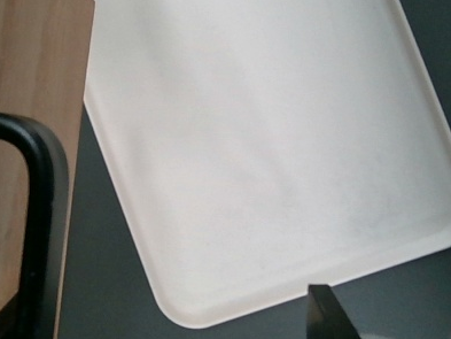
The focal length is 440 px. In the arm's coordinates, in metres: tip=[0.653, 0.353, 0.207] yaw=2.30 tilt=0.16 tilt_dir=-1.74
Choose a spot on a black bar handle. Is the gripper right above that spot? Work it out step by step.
Black bar handle: pixel (41, 209)
Going straight down, the gripper lands at: (218, 203)
Gap right in the image ≈ -0.025 m
Gap up in the image ≈ 0.036 m
Image right, in the arm's axes = (cos(yaw), sin(yaw)) = (cos(2.30), sin(2.30)) = (-0.666, 0.746)
Image up, in the arm's axes = (-sin(yaw), cos(yaw)) = (-0.746, -0.666)
Move = gap right · image right + gap up · image up = -0.025 · (-0.666, 0.746) + 0.036 · (-0.746, -0.666) = (-0.010, -0.043) m
New position = tip + move = (0.653, 0.353) + (-0.010, -0.043) = (0.643, 0.310) m
Distance to move = √((-0.010)² + (-0.043)²) = 0.044 m
Lined up (within 0.02 m)? 0.044 ≥ 0.02, so no
